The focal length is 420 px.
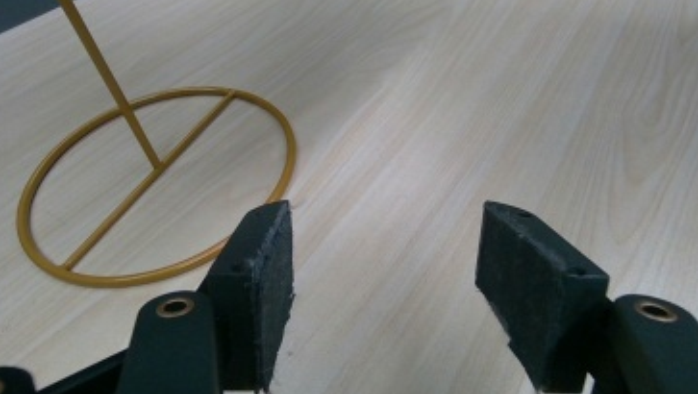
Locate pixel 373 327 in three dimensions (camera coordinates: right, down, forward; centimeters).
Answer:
(1.1, 5.6, 17.7)

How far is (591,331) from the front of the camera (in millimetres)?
72

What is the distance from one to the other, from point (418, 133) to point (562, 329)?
193 millimetres

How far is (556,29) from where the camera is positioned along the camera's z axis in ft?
1.047

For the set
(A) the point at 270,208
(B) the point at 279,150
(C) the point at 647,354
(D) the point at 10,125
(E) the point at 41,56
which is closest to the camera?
(C) the point at 647,354

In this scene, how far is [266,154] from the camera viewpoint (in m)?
0.254

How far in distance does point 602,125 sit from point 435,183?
11.0 centimetres

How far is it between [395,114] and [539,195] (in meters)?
0.101

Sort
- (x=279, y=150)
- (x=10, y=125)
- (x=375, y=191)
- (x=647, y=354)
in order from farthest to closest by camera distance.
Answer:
(x=10, y=125)
(x=279, y=150)
(x=375, y=191)
(x=647, y=354)

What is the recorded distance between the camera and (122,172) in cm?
25.5

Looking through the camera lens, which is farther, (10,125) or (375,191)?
(10,125)

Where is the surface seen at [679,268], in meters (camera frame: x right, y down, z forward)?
(0.147, 0.032, 0.182)

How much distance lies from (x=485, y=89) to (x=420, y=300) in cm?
16.2

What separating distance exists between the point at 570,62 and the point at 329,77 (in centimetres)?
16.8

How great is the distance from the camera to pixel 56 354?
0.181 metres

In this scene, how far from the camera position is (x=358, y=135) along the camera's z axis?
10.18 inches

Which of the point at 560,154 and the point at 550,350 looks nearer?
the point at 550,350

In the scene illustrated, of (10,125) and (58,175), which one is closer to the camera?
(58,175)

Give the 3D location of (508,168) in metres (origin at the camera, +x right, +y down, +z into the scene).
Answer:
(0.088, -0.016, 0.230)

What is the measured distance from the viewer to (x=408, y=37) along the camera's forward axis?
329 millimetres

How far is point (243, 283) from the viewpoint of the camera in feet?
0.235

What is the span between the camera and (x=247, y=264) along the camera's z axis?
0.075 m

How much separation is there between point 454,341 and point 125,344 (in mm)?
142
